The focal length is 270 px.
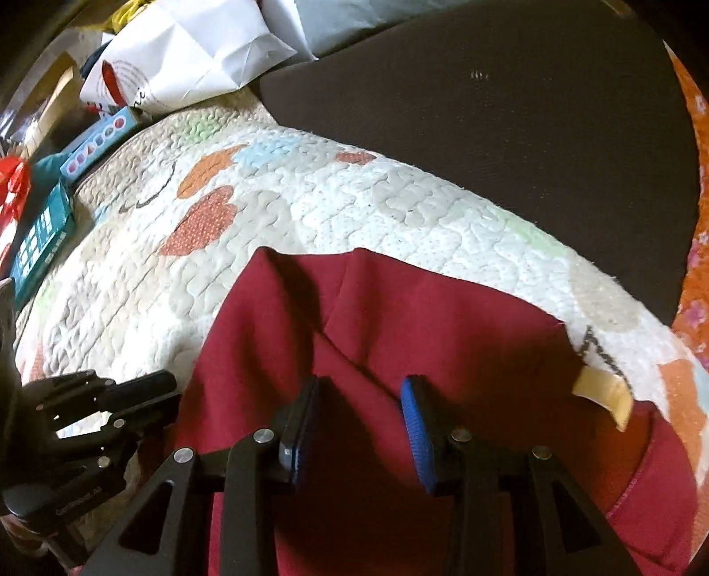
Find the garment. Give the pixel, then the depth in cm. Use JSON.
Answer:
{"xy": [443, 319], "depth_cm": 12.6}

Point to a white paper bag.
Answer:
[186, 58]

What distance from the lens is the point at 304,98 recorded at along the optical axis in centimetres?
29.3

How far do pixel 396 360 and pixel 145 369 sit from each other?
0.611 ft

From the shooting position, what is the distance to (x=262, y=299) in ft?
0.435

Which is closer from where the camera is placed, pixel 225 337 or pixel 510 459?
pixel 510 459

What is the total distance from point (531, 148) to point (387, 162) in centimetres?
14.1

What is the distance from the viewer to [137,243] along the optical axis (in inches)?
9.12

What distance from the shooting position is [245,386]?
0.372 ft

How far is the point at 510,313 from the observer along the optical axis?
0.122 metres

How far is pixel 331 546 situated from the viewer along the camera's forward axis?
81 millimetres

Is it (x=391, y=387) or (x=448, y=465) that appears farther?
(x=391, y=387)

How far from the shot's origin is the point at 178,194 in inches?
10.22

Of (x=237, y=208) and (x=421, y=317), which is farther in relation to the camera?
(x=237, y=208)

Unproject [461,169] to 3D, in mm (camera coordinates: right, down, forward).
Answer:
(98, -136, 216)

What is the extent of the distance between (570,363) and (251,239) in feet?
0.747

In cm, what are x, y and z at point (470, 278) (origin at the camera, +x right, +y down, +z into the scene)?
(6.7, -2.1, 15.1)

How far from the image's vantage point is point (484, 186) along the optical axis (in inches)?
8.26

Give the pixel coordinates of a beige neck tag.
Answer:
(607, 395)

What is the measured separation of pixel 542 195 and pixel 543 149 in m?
0.041
